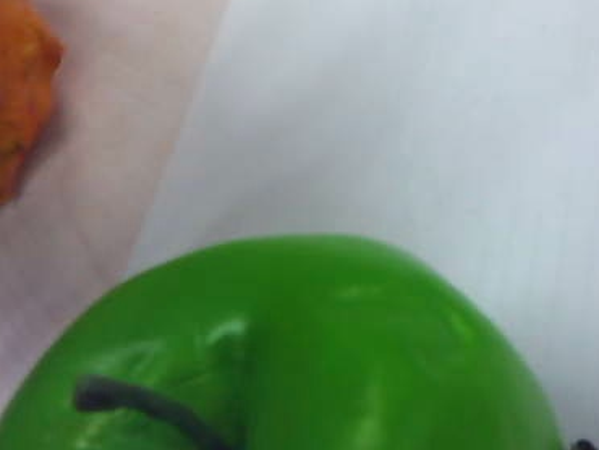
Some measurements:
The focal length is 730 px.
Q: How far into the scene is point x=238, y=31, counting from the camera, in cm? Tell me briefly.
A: From where the picture was taken, point x=238, y=31 is about 19.6 centimeters away.
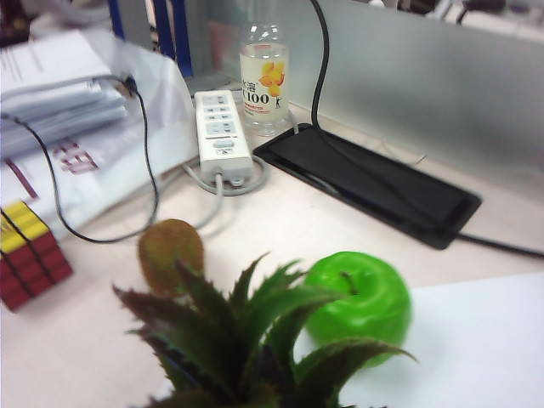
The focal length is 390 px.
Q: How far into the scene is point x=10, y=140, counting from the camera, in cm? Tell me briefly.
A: From where the picture was taken, point x=10, y=140 is about 42.8 centimeters away.
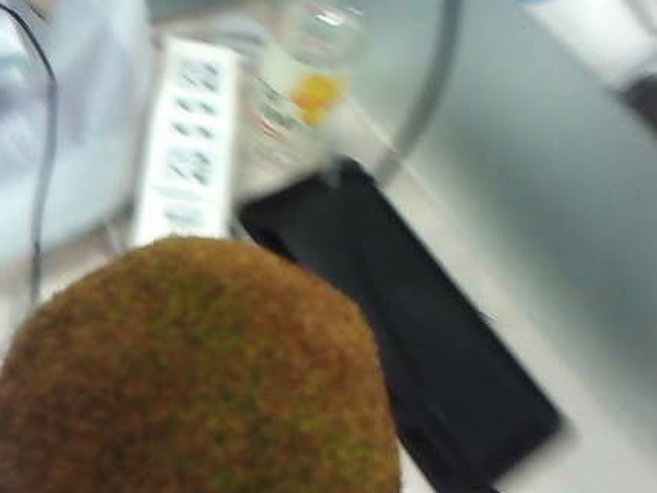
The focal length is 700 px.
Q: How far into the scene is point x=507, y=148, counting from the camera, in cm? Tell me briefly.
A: From where the picture was taken, point x=507, y=148 is about 48.9 centimeters away.
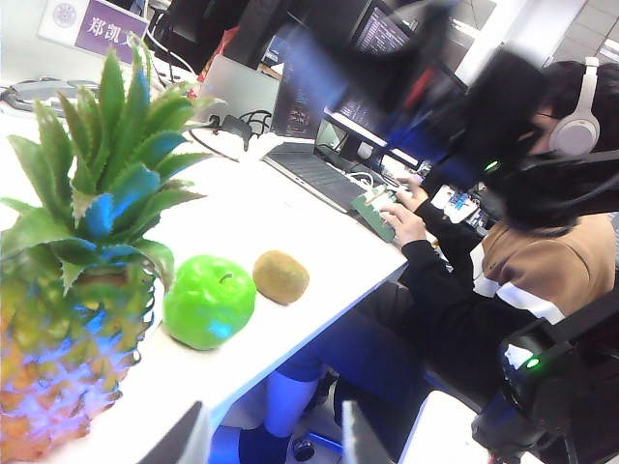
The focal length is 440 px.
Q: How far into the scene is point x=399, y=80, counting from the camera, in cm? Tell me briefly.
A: From where the picture was taken, point x=399, y=80 is about 30.5 centimeters away.
